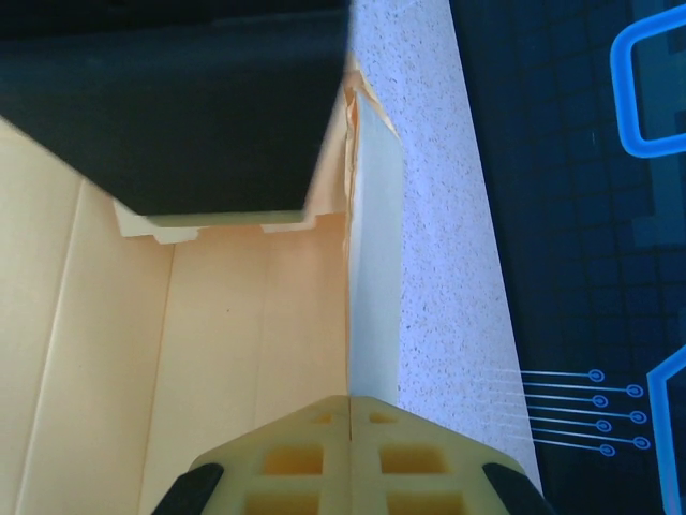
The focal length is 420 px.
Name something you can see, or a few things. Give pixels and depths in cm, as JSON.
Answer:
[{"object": "upright wall", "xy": [375, 268], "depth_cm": 11.5}, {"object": "base panel", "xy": [214, 343], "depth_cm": 16.9}]

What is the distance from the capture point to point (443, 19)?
451mm

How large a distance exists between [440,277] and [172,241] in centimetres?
26.3

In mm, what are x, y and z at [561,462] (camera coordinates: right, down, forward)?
(308, 286, 590)

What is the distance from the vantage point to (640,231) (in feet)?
1.499

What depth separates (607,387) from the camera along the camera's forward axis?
526 millimetres

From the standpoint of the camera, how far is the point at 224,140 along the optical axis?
2.58 inches

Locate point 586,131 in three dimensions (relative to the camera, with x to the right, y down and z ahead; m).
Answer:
(0.266, -0.143, 0.456)

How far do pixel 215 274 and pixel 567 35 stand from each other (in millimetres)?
463

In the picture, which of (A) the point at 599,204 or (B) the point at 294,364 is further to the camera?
(A) the point at 599,204

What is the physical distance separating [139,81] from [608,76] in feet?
1.673

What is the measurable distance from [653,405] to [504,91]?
16.41 inches

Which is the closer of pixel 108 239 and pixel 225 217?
pixel 225 217

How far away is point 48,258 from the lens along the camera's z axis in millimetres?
144

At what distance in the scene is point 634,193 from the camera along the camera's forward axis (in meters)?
0.449

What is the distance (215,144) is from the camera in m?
0.067

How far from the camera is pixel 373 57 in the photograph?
324 millimetres
